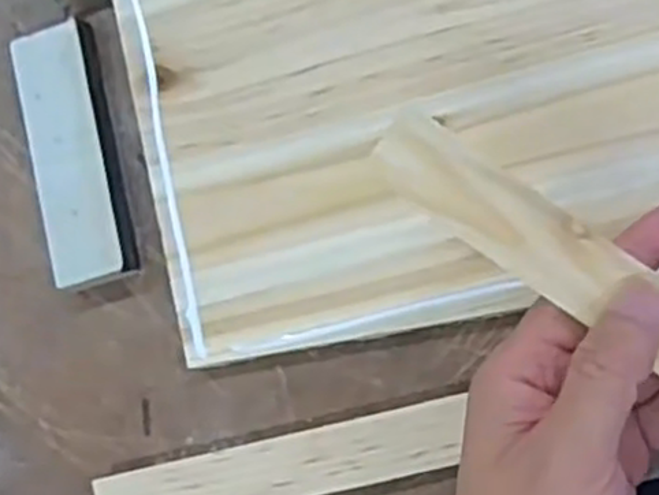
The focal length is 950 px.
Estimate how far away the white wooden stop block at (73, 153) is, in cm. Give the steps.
Edge pixels: (47, 27), (98, 282)
True span ≈ 11.2 cm
Span in pixels = √((98 - 47)² + (282 - 27)²) = 260 px
Depth = focal length × true span / span in pixels = 950 × 11.2 / 260 = 40.9 cm
